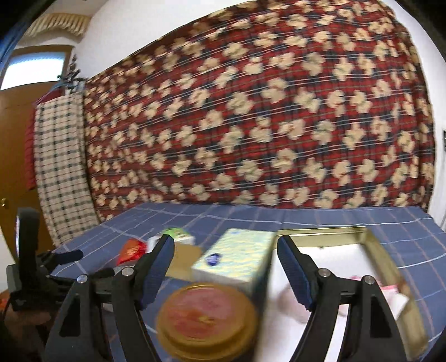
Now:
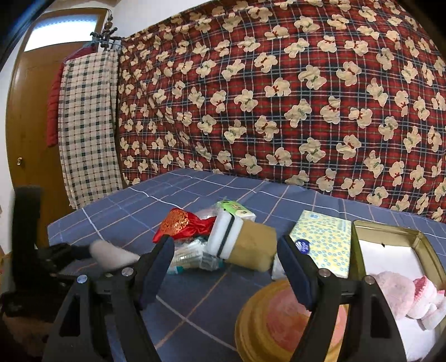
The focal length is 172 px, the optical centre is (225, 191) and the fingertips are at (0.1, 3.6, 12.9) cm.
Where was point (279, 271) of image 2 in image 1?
[202, 280]
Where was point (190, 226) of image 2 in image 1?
[139, 251]
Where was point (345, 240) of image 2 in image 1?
[258, 250]
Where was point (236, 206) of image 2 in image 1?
[178, 232]
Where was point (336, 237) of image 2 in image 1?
[248, 248]
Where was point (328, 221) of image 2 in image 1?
[246, 235]
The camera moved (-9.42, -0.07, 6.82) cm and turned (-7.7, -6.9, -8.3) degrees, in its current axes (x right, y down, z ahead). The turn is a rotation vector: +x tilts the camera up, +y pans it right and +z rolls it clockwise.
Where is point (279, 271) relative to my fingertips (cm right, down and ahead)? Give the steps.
In image 1: (202, 280)
Lens distortion: too large to triangulate
Depth by eye ≈ 19.2 cm
Right of the camera ≈ 6.9 cm
Down from the camera ≈ 10.1 cm
From the fingertips = (right, down, depth) − fingertips = (6.9, 10.1, 19.2) − (0.1, 3.6, 12.9) = (6.8, 6.5, 6.3) cm
Would closing now pinch that exact spot? no
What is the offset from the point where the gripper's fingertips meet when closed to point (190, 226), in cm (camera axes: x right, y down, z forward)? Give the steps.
In image 1: (139, 251)
Lens distortion: too large to triangulate
Depth by eye ≈ 26.6 cm
Right of the camera = (x − centre x) × depth ÷ focal length = (190 − 225) × 26.6 ÷ 172 = -5.4 cm
Down from the camera = (y − centre y) × depth ÷ focal length = (226 − 191) × 26.6 ÷ 172 = 5.4 cm
From the fingertips = (right, down, depth) − fingertips = (-5.4, 5.4, 26.6) − (0.1, 3.6, 12.9) = (-5.5, 1.8, 13.7) cm
Would closing now pinch that exact spot? no
